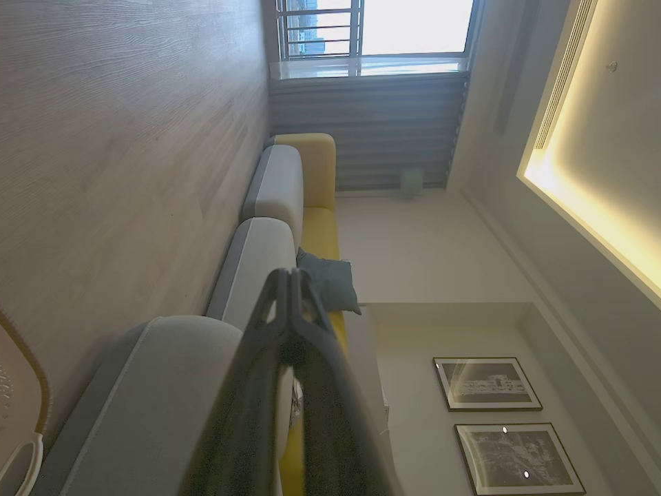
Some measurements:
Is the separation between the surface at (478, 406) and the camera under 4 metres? yes
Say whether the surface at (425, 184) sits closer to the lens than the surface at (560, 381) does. no
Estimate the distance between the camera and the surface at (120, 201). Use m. 0.79
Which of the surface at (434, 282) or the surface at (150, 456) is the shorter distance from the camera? surface at (150, 456)
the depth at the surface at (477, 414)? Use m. 2.33
